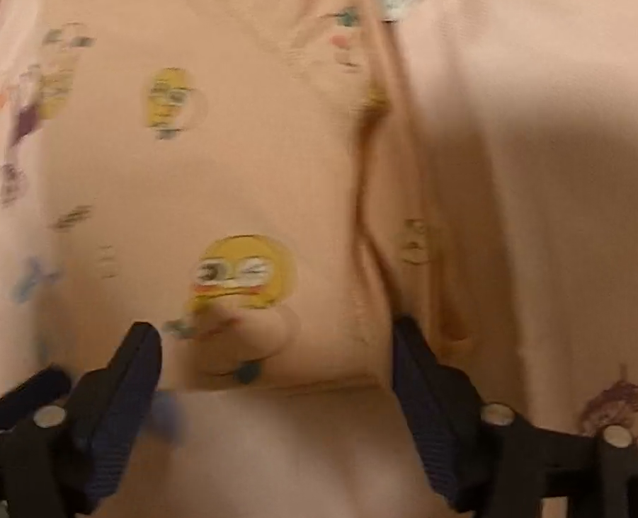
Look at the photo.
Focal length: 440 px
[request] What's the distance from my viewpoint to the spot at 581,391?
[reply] ~10.0 centimetres
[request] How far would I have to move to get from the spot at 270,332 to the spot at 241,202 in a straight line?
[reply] ~4.5 centimetres
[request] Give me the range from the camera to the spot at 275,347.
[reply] ~14.0 centimetres
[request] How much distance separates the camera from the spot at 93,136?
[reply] ~18.4 centimetres
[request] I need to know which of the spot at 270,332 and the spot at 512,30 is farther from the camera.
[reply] The spot at 270,332
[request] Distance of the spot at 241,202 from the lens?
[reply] ~14.7 centimetres
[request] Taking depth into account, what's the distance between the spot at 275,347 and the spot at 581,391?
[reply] ~9.5 centimetres
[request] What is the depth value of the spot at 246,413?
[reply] ~14.5 centimetres
